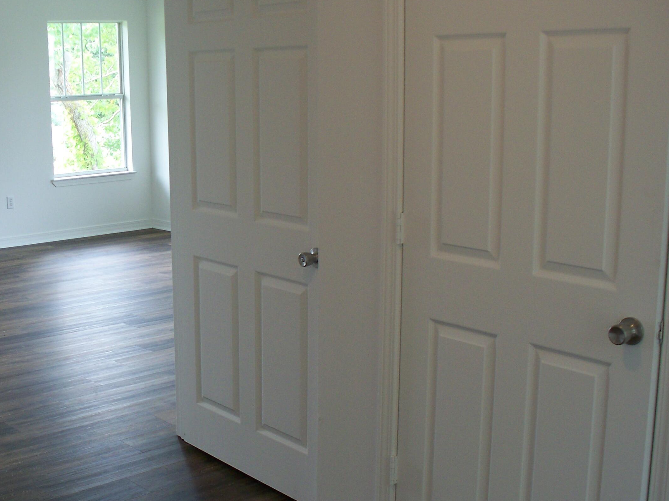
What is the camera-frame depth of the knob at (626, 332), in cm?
230.7
